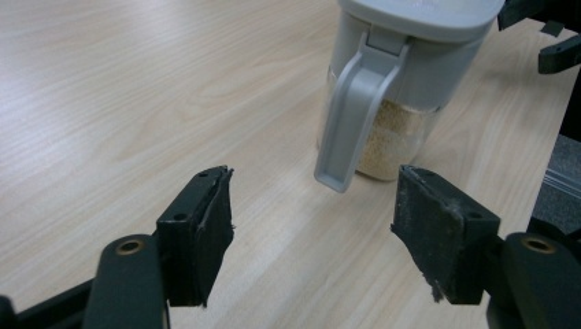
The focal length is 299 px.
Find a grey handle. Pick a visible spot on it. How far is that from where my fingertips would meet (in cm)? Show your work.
Where the fingertips would meet: pixel (316, 184), depth ~ 11.4 cm
Grey handle: pixel (345, 124), depth ~ 15.1 cm
Ahead = object depth - fingertip depth = 15.1 - 11.4 = 3.7 cm
Right of the fingertips ~ 1.8 cm
Down from the fingertips ~ -2.8 cm
Straight-line distance = sqrt(ahead**2 + right**2 + down**2) = sqrt(3.7**2 + 1.8**2 + (-2.8)**2) = 5.0 cm
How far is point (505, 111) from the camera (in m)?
0.277
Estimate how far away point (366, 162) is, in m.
0.200
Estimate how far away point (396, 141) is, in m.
0.180
